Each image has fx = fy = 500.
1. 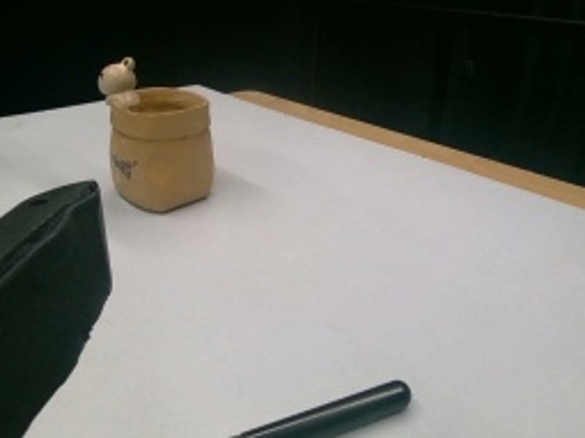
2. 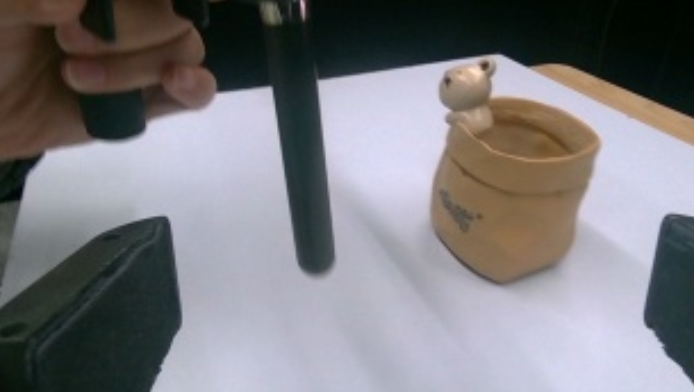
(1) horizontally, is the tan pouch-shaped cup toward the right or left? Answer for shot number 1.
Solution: Left
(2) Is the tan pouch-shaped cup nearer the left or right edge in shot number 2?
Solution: Right
